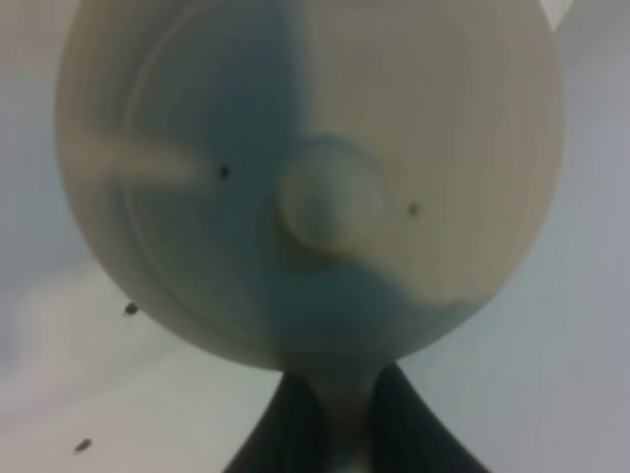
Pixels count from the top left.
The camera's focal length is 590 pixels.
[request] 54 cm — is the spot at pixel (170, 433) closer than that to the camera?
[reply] yep
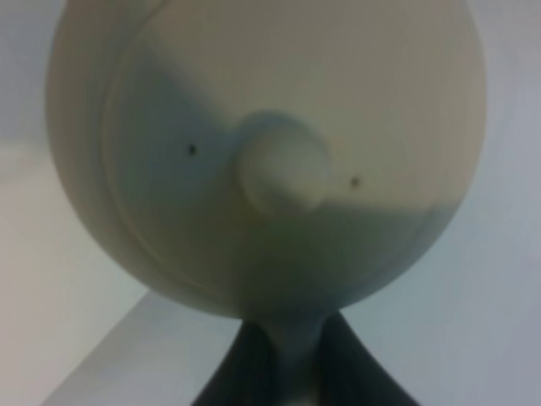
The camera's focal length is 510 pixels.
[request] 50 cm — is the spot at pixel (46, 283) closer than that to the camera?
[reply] yep
